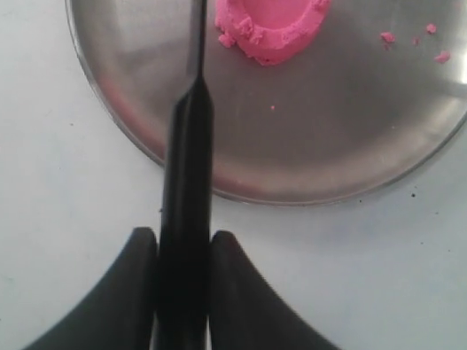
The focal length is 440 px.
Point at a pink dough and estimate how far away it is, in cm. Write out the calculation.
Pixel: (271, 16)
Opposite edges: (215, 21), (322, 21)
Size in pixels = 322 - 215 = 107 px
Actual size ≈ 6.2 cm
Distance from the camera = focal length × actual size / size in pixels = 440 × 6.2 / 107 = 25.5 cm
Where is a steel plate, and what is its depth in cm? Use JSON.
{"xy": [363, 110], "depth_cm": 26.7}
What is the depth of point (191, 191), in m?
0.118
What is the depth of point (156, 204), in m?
0.272
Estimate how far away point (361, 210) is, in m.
0.273
